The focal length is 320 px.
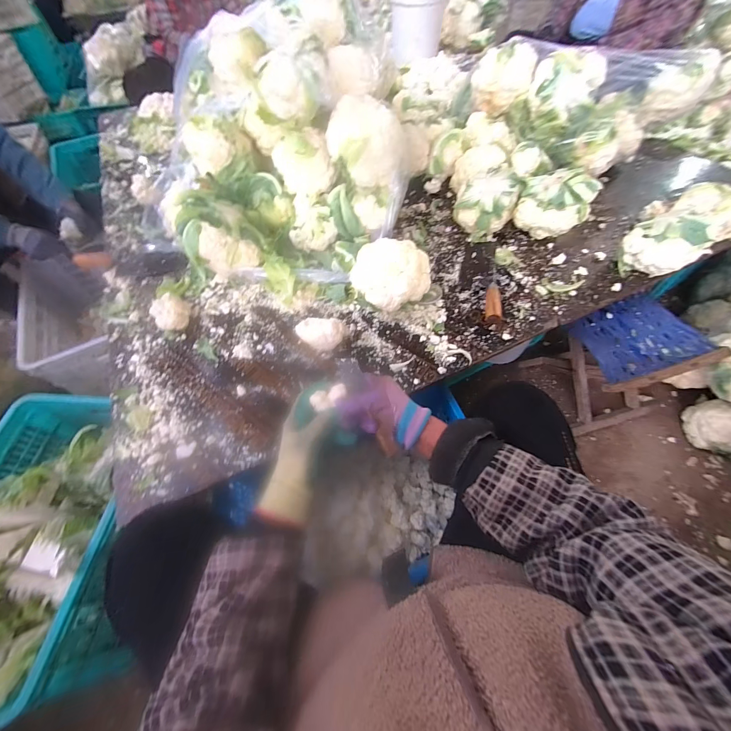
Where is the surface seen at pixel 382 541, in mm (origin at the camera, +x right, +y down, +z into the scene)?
(39, 396, 713)

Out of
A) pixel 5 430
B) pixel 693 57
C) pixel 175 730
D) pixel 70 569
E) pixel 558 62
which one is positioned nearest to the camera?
pixel 175 730

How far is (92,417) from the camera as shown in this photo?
2.633ft

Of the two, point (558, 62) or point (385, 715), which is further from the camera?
point (558, 62)

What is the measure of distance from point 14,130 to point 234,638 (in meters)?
2.40

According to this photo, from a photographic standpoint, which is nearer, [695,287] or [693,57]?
[693,57]

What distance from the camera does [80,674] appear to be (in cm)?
60.6

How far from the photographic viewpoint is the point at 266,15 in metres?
0.67

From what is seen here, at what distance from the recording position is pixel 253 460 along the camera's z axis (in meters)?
0.56

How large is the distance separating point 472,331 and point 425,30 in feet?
6.08

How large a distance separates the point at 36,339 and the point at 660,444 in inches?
72.14

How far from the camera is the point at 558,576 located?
0.996 ft

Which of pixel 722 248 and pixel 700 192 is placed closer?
pixel 700 192

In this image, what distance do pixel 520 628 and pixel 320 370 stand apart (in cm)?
50.4

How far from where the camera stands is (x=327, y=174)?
0.77 m

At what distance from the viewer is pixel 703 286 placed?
3.761 ft

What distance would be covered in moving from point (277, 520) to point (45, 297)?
1192 mm

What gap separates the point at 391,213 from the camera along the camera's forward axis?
735 mm

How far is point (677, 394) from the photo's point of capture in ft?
3.36

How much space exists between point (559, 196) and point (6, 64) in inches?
103.11

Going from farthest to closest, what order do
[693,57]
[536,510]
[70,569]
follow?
[693,57] → [70,569] → [536,510]

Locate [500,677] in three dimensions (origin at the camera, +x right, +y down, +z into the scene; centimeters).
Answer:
(8.6, 20.0, 20.3)

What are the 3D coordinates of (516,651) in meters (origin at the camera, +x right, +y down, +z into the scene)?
(0.100, 0.190, 0.211)
